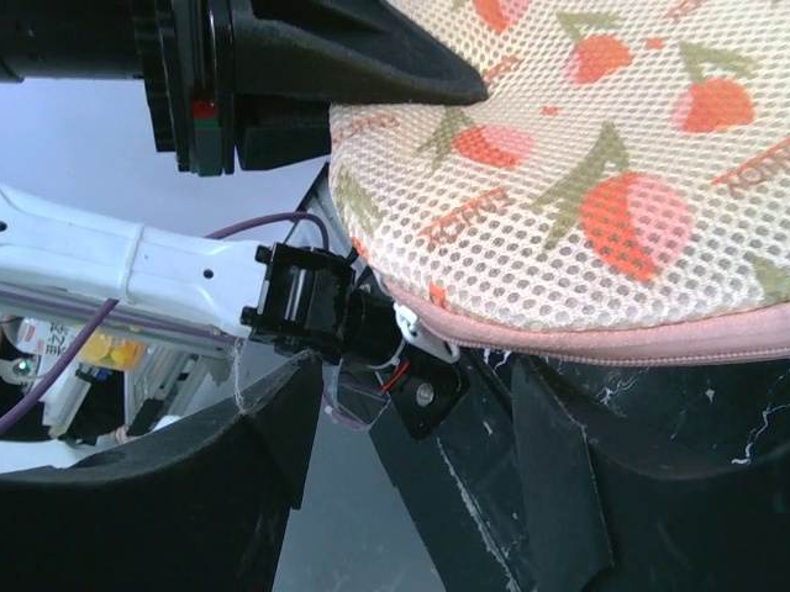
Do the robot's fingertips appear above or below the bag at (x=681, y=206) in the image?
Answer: below
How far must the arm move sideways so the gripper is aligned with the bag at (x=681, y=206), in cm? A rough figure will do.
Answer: right by 6
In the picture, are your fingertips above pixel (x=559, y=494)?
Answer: yes
